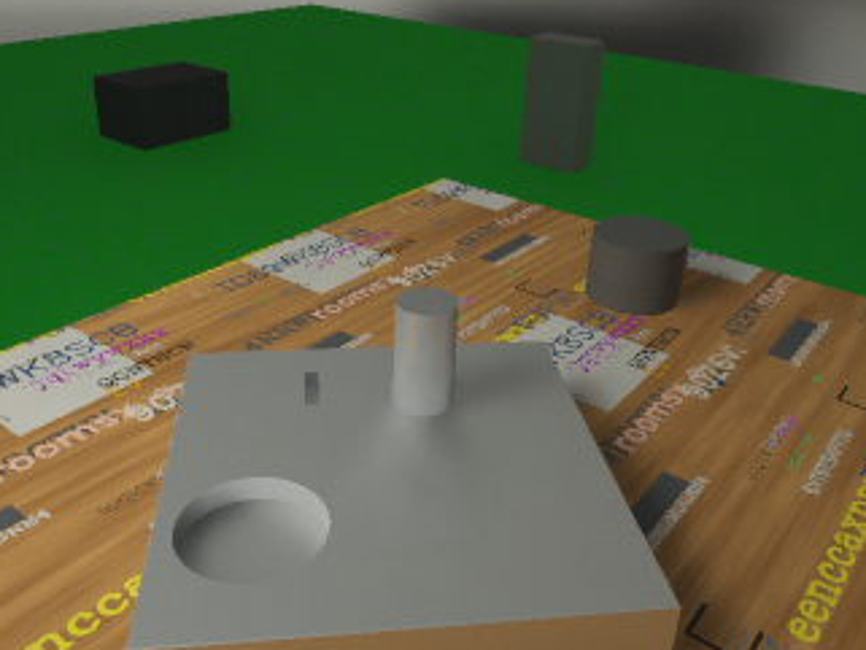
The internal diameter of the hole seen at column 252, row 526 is 5 cm.
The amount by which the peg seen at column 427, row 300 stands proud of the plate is 4 cm.
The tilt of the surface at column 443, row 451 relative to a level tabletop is 0 deg.
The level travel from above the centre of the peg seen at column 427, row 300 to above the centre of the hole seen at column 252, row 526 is 9 cm.
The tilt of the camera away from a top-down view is 62 deg.
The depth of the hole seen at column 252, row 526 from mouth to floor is 1 cm.
